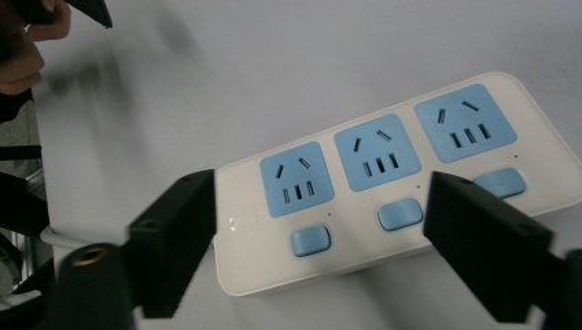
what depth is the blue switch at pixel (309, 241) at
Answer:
I'd say 13.9 cm.
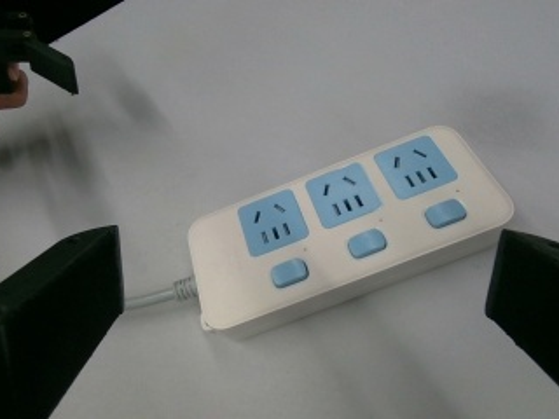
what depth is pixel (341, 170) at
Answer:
I'd say 22.2 cm.
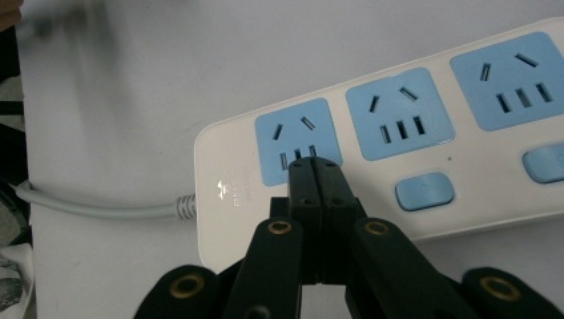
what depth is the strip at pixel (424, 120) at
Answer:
I'd say 11.0 cm.
